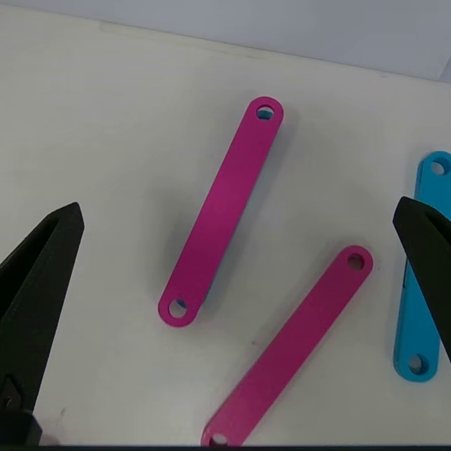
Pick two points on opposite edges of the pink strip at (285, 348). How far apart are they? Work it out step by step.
Physical size ≈ 1.8 cm
Opposite edges: (273, 339), (303, 362)
Size in the image = √((303 − 273)² + (362 − 339)²) = 38 px
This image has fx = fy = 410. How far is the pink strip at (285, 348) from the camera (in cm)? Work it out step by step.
Depth = focal length × physical size / size in the image = 410 × 1.8 / 38 = 19.4 cm
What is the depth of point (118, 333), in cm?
21.5
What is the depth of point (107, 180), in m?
0.232
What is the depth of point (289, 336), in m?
0.201
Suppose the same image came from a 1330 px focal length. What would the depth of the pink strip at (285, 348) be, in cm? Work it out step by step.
Depth = focal length × physical size / size in the image = 1330 × 1.8 / 38 = 63.0 cm
